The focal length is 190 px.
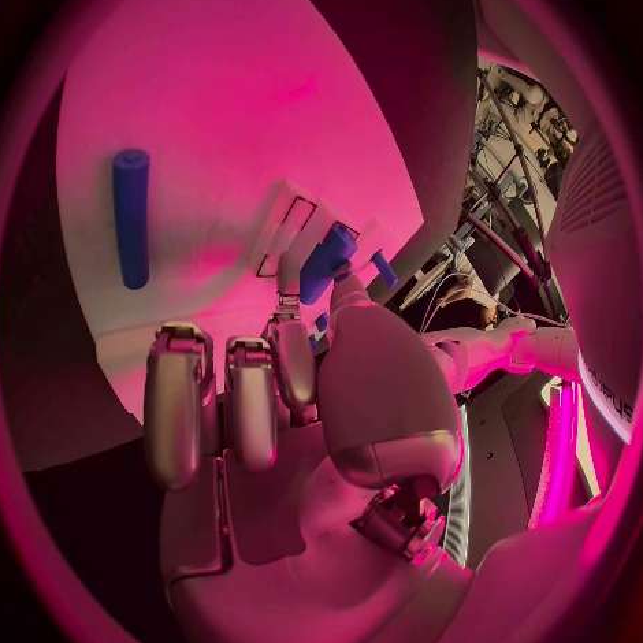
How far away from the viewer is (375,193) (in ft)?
0.49

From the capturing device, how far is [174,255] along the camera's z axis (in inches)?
3.14

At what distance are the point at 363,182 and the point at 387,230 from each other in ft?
0.34

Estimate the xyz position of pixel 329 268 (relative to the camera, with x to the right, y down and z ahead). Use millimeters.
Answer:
(6, -32, 136)

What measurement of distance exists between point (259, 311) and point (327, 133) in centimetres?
14.4

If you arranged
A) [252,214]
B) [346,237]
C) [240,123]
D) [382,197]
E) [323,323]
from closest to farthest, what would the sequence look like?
[240,123] → [252,214] → [346,237] → [382,197] → [323,323]

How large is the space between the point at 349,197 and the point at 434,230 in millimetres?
345

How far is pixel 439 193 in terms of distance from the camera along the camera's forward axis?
231 mm

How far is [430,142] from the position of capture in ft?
0.43

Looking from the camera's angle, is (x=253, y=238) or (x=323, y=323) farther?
(x=323, y=323)

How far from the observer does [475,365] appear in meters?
0.32

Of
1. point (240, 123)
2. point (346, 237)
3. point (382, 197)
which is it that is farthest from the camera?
point (382, 197)

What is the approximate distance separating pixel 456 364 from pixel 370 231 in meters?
0.31

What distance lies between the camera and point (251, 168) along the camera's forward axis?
76 millimetres

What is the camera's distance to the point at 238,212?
9.0 centimetres

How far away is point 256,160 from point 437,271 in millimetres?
1668

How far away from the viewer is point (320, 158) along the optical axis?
0.309 ft

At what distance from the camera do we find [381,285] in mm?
432

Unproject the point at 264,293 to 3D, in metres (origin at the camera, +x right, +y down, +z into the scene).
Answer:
(-0.053, -0.021, 0.167)

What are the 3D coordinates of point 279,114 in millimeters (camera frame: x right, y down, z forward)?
(-19, -77, 62)

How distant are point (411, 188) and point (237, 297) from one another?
0.678 feet

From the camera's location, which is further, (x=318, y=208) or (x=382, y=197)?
(x=382, y=197)

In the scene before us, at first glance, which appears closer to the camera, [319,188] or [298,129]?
[298,129]
